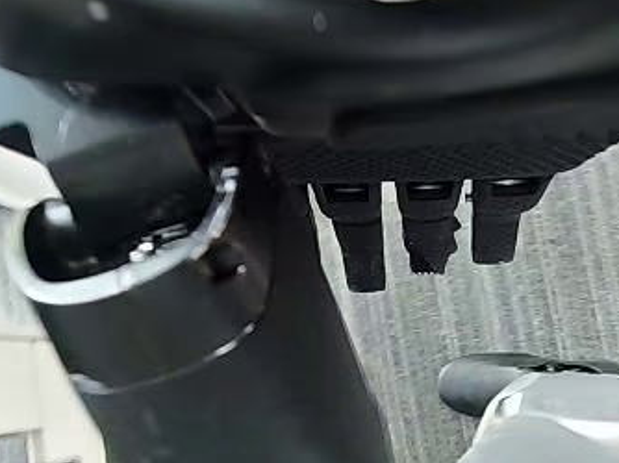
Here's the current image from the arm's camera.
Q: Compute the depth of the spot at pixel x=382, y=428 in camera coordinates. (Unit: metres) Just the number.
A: 0.096
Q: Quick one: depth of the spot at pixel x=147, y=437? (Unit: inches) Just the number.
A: 2.7
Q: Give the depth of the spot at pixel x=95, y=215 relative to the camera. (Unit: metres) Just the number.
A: 0.067
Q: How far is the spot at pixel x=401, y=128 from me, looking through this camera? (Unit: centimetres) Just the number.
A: 6.4
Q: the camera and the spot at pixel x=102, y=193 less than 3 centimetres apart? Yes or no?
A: No.
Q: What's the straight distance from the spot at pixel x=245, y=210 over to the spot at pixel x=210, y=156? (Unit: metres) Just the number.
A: 0.007
